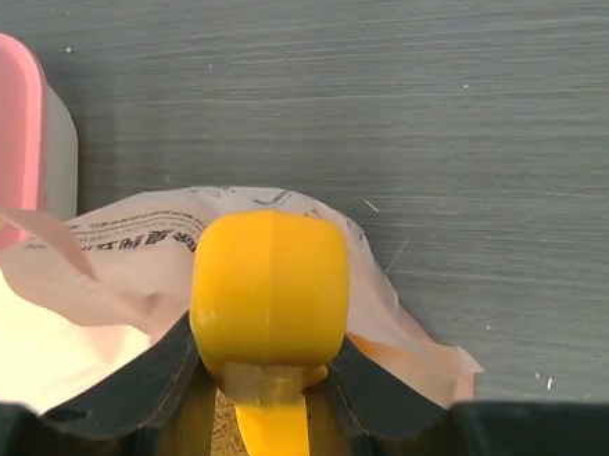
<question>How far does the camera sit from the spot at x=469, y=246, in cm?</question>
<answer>About 36.7 cm.</answer>
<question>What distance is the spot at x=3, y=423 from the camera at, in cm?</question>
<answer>About 3.3 cm.</answer>
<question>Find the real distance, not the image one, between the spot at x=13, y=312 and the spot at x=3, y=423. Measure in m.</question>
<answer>About 0.137 m.</answer>
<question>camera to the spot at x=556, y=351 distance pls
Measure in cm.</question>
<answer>About 34.2 cm.</answer>
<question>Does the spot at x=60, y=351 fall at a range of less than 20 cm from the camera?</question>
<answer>Yes.</answer>
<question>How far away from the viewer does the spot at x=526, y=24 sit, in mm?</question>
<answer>About 386 mm.</answer>
